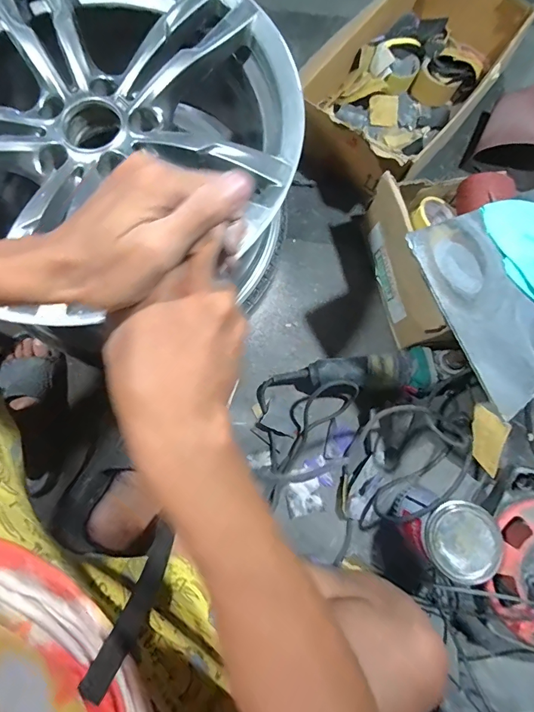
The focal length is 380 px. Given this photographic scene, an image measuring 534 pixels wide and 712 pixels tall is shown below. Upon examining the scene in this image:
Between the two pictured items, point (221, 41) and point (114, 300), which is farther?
point (221, 41)

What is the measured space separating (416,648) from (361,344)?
0.453 meters

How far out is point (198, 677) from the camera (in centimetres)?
39.7

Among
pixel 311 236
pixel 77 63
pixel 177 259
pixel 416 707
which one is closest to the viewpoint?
pixel 177 259

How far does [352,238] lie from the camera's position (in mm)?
772

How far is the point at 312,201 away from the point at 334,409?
16.75 inches

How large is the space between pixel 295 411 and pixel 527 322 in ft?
1.270

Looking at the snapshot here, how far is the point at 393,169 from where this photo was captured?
64.7 centimetres

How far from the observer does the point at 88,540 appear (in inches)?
23.49

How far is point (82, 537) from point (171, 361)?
527mm

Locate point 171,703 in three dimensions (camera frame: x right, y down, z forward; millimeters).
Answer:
(-89, 309, 381)

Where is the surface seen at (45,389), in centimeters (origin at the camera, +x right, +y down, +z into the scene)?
(-37.5, 5.3, 62.7)

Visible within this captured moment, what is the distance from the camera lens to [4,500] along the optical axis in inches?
13.18

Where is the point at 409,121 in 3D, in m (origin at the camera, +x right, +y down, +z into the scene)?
(0.302, -0.506, 0.786)

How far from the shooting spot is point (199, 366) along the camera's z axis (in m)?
0.216

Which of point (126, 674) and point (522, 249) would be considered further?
point (522, 249)

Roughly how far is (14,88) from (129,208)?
0.566m

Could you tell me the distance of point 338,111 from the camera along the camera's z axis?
73.9 centimetres

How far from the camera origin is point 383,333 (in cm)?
77.3

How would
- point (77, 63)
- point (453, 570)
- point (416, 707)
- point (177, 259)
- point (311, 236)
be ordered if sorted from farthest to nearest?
point (311, 236)
point (453, 570)
point (416, 707)
point (77, 63)
point (177, 259)

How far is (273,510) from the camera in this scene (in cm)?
70.0

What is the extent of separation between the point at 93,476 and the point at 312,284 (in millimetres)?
515

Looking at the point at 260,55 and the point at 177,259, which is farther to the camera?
the point at 260,55
